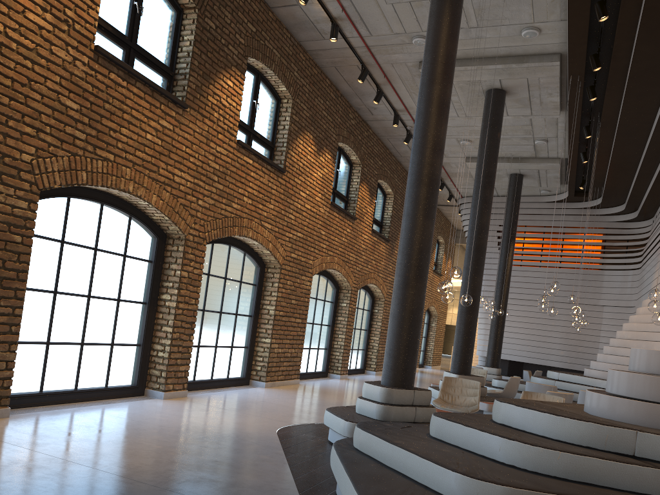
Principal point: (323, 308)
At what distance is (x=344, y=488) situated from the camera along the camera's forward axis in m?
3.65

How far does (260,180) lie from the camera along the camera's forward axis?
934 cm

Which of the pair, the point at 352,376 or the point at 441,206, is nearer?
the point at 352,376

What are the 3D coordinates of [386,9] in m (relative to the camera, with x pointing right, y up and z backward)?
(0.95, 4.54, -8.60)

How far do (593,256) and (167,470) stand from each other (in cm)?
1576

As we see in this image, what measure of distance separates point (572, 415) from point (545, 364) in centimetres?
1464

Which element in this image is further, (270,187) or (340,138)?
(340,138)

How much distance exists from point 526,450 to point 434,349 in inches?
804

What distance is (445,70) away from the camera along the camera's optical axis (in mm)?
6367

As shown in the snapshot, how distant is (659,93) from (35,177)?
30.9 feet

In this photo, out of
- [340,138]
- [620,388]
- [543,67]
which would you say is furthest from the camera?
[340,138]

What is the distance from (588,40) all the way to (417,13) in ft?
8.62

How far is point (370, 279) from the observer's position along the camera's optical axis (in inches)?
591

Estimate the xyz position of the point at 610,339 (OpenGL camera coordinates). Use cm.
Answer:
(627, -68, -1240)

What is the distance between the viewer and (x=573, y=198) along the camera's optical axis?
16.9m

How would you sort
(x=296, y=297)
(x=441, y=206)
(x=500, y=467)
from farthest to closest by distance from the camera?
(x=441, y=206)
(x=296, y=297)
(x=500, y=467)

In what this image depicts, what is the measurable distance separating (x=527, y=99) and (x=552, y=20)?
250 cm

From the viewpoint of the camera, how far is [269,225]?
978cm

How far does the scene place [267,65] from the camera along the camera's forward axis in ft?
30.0

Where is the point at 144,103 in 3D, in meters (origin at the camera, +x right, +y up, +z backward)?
(-2.12, 2.42, -6.70)

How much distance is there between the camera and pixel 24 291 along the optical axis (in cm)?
553

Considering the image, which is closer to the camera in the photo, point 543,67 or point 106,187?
point 106,187

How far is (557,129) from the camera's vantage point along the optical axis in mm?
12336
